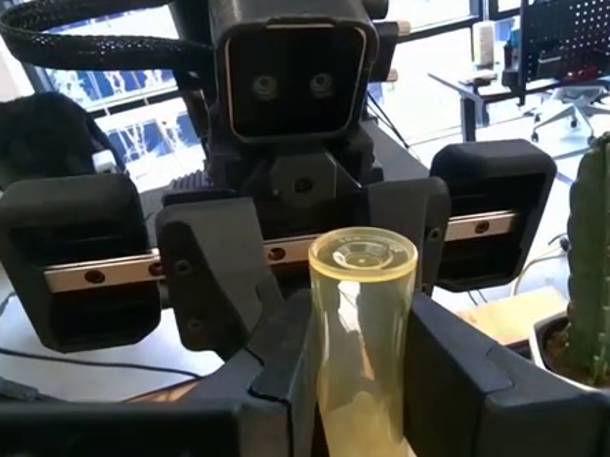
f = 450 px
Operator: What's the distance to the yellow cup near 336,383 from the camera position?
Options: 5.5 centimeters | 3.1 centimeters | 1.8 centimeters | 9.5 centimeters
Robot: 9.5 centimeters
Operator: Need depth of the spot at 329,299 from the camera.
Options: 9.1 centimeters | 6.2 centimeters | 13.3 centimeters
Robot: 9.1 centimeters
Operator: Out of the spot at 321,383 and the spot at 500,48, which one is the farther away?
Options: the spot at 321,383 | the spot at 500,48
Robot: the spot at 500,48
Operator: how far away is the spot at 577,230 from the camera in this shot
Options: 64.7 centimeters | 24.4 centimeters | 39.7 centimeters
Robot: 39.7 centimeters
Operator: Depth-wise, which is further back, the spot at 543,311 or the spot at 526,119?
Options: the spot at 526,119 | the spot at 543,311
Robot: the spot at 526,119
Operator: Please determine how far apart the spot at 577,230 and the yellow cup near 336,383 are.
Options: 61.2 centimeters | 24.6 centimeters | 38.8 centimeters
Robot: 38.8 centimeters
Operator: How far is the spot at 137,94 from where the picture was taken?
Options: 156.2 centimeters | 331.6 centimeters | 227.6 centimeters
Robot: 331.6 centimeters
Operator: Measure the straight-line distance from the spot at 321,383 to the spot at 500,48.
Options: 1186.9 centimeters | 2439.7 centimeters | 577.4 centimeters | 280.9 centimeters
Robot: 280.9 centimeters
